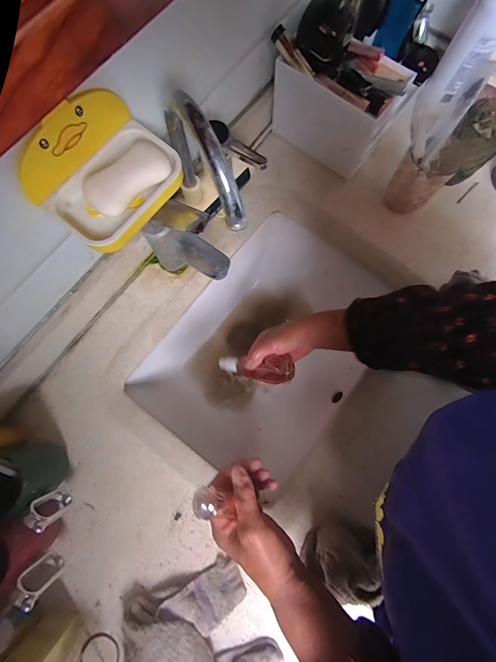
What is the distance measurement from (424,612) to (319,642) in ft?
0.37

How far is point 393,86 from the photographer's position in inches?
16.03

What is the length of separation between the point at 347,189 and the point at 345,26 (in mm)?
209

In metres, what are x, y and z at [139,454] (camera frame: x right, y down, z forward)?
(-0.159, 0.180, 0.431)

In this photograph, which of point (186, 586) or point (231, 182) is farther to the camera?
point (186, 586)

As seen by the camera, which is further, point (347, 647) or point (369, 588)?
point (369, 588)

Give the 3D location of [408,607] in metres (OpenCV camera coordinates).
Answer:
(0.119, 0.206, 0.220)

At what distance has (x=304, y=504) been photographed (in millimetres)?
417

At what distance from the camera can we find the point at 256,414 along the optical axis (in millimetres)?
564

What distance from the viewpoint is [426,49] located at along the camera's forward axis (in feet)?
1.73

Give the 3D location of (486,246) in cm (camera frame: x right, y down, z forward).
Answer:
(40.0, -14.2, 49.7)

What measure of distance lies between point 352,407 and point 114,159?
44.5 centimetres

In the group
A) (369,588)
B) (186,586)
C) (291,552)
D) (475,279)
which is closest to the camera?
(291,552)

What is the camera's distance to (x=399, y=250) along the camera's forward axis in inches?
19.63

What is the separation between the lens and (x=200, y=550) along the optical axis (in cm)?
40.8

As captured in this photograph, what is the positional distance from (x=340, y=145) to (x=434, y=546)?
52.3 centimetres

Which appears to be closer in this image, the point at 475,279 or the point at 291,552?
the point at 291,552

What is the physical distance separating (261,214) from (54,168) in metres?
0.32

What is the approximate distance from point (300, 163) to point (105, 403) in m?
0.51

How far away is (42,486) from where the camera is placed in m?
0.39

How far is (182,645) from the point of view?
360 mm

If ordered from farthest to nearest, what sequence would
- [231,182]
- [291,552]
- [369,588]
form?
[369,588]
[291,552]
[231,182]

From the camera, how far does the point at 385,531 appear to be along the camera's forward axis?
0.27m
